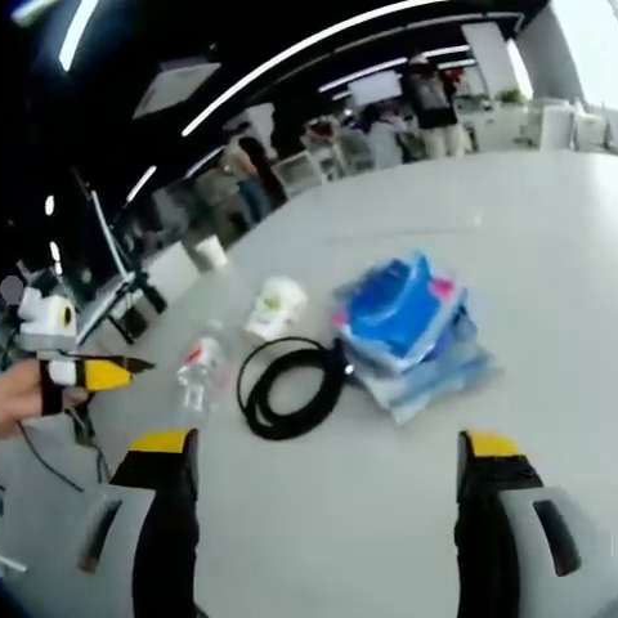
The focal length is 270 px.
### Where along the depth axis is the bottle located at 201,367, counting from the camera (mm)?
293 millimeters

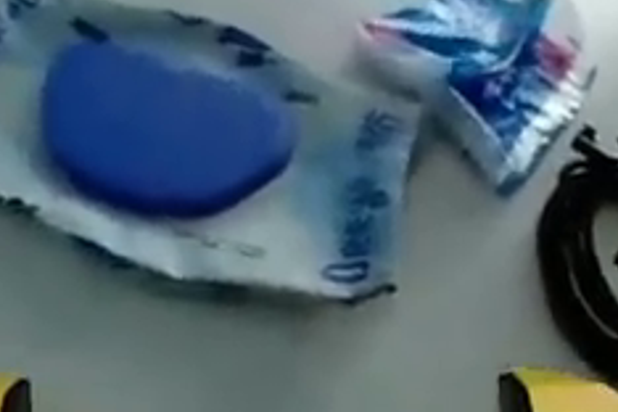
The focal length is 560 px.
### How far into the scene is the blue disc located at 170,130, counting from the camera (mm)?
222 millimeters

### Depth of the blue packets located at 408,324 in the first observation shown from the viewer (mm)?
250 millimeters

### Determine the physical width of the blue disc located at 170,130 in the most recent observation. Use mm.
104 millimeters

